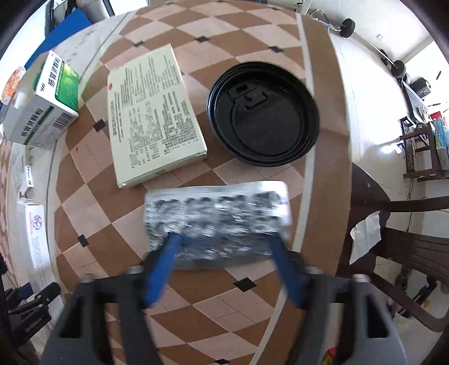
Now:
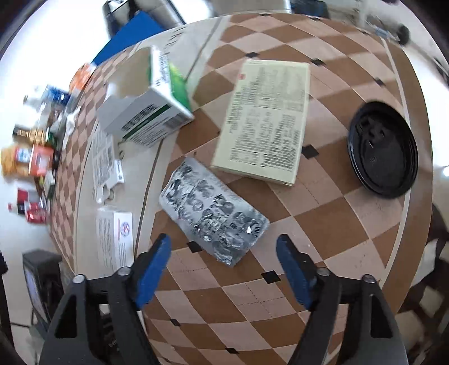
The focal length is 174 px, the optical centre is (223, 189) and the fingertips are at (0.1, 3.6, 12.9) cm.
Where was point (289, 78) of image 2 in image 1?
[154, 62]
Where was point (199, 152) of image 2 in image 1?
[79, 147]
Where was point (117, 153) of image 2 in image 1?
[28, 159]
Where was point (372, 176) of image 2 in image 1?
[250, 144]
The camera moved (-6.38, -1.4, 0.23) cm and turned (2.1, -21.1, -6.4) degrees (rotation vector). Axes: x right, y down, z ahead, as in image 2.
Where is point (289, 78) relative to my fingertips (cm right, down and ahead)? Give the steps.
Same point in image 1: (154, 62)
Lens distortion: too large to triangulate
Depth ≈ 13.7 cm
Right of the camera ≈ 6.6 cm
Down from the camera ≈ -11.1 cm
From the fingertips = (right, down, depth) - fingertips = (6.6, -11.1, 13.7) - (0.1, 3.6, 12.9) = (6.5, -14.7, 0.8) cm
Is that point where the fingertips would close? no
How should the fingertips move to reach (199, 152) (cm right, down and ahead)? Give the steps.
Same point in image 1: (79, 147)
Lens distortion: too large to triangulate
Depth ≈ 17.7 cm
Right of the camera = (x - centre x) · depth / focal length = (199 - 223) · 17.7 / 174 = -2.4 cm
Down from the camera = (y - centre y) · depth / focal length = (152 - 189) · 17.7 / 174 = -3.8 cm
From the fingertips = (right, down, depth) - fingertips = (-2.4, -3.8, 17.7) - (0.1, 3.6, 12.9) = (-2.5, -7.4, 4.8) cm
Is that point where the fingertips would close? no
